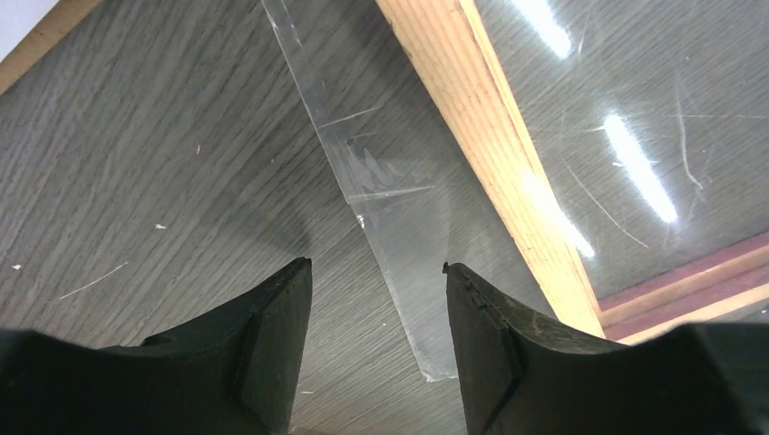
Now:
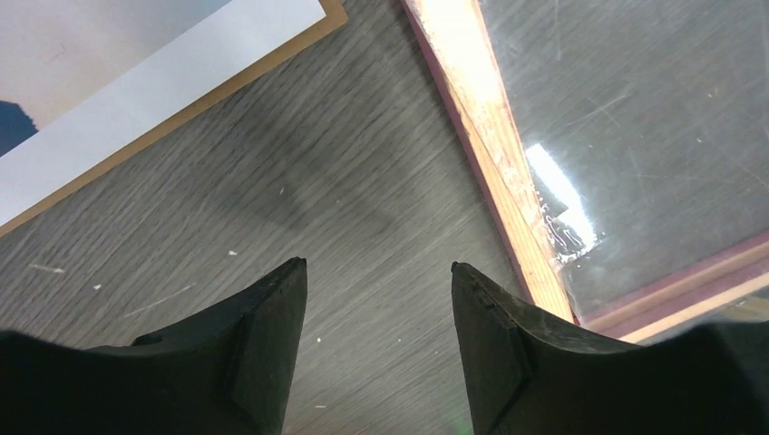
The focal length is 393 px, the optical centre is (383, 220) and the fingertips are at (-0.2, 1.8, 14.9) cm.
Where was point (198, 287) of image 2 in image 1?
[132, 266]
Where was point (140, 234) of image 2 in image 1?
[43, 205]
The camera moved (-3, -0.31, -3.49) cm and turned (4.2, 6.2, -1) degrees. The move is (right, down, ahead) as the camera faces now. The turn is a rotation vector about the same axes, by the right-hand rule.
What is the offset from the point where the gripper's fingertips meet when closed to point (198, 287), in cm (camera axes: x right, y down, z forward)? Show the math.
Match in image 1: (132, 266)
Lens distortion: small
With the camera's turn undone = (132, 266) rotated by (-4.2, -6.2, 1) degrees = (63, 295)
Parallax in x = 63 - 198 = -135 px
Pixels from centre = 63 - 383 = -320 px
Depth = (focal length * move right - pixels from centre * move ahead) / parallax = (393 * (-3) - (-320) * (-3.49)) / (-135) = (-1179 - 1116.8) / (-135) = -2295.8 / (-135) = 17.0 cm
Right of the camera = (x - centre x) * depth / focal length = (198 - 383) * 17.0 / 393 = -8.0 cm
Down from the camera = (y - centre y) * depth / focal length = (287 - 220) * 17.0 / 393 = 2.9 cm
Offset = (right, down, depth) - fingertips = (-8.0, 2.9, 17.0) - (-0.2, 1.8, 14.9) = (-7.8, 1.1, 2.1) cm
Is that point where the fingertips would close? no
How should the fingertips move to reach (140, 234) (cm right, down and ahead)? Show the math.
Match in image 1: (43, 205)
Lens distortion: small
With the camera's turn undone = (43, 205) rotated by (-4.2, -6.2, 1) degrees = (-39, 227)
Parallax in x = -39 - 140 = -179 px
Pixels from centre = -39 - 383 = -422 px
Depth = (focal length * move right - pixels from centre * move ahead) / parallax = (393 * (-3) - (-422) * (-3.49)) / (-179) = (-1179 - 1472.78) / (-179) = -2651.78 / (-179) = 14.8 cm
Right of the camera: about -9.3 cm
Down from the camera: about 0.5 cm
Offset = (right, down, depth) - fingertips = (-9.3, 0.5, 14.8) - (-0.2, 1.8, 14.9) = (-9.1, -1.3, -0.1) cm
Is that point where the fingertips would close? no
